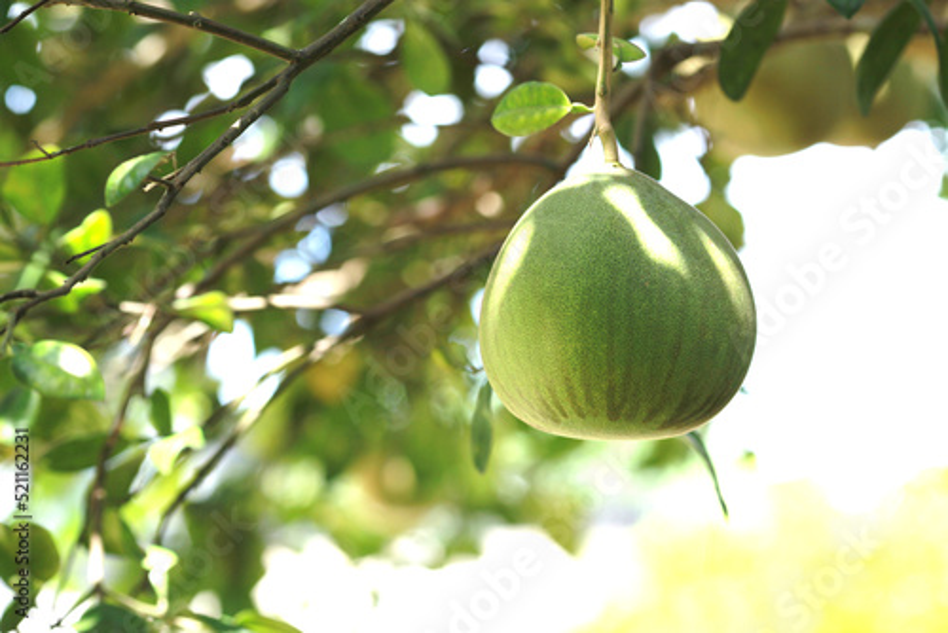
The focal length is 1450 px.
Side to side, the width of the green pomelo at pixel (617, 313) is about 0.151 m.
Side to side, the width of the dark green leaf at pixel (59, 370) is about 0.034 m.
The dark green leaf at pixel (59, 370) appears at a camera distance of 0.890 m.
